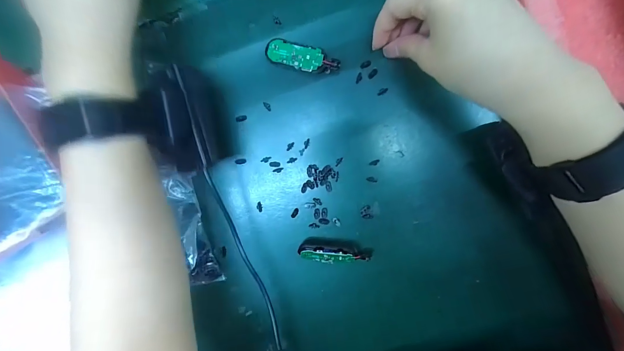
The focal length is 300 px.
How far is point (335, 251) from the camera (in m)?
0.237
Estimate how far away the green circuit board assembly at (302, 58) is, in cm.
23.6
